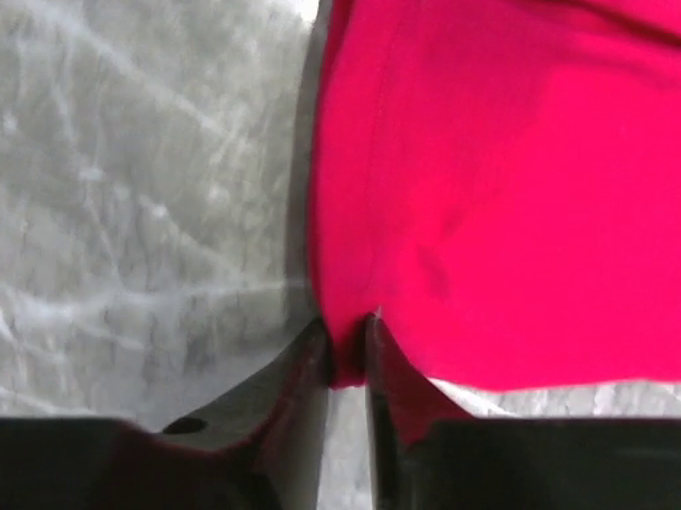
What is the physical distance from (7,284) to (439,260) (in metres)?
0.110

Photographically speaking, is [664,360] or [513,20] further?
[664,360]

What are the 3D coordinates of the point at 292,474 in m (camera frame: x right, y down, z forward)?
(-0.007, 0.034, 0.081)

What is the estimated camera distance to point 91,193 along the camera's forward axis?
0.403 ft

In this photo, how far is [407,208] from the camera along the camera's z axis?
0.144 metres

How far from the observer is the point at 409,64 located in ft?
0.431

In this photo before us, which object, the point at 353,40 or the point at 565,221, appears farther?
the point at 565,221

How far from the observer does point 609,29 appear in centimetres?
14.1

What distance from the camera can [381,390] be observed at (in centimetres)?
9.2

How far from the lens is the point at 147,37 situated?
115 mm

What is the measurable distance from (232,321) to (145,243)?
1.21 inches

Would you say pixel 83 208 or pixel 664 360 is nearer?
pixel 83 208

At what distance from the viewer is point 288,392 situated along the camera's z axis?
0.092 meters

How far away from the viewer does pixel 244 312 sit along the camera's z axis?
5.65 inches

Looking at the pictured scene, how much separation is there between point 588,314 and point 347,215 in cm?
9.3

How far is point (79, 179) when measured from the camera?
0.121 metres

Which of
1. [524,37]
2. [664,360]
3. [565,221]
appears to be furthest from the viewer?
[664,360]

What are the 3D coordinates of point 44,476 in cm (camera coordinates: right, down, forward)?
(-1.8, 1.4, 3.2)

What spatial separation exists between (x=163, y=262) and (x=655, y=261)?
156 millimetres

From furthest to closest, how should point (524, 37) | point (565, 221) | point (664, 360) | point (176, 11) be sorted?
point (664, 360)
point (565, 221)
point (524, 37)
point (176, 11)

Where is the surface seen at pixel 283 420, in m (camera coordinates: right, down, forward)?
(-0.009, 0.025, 0.079)

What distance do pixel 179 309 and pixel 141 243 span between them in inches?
0.79

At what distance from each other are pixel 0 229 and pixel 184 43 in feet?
0.193
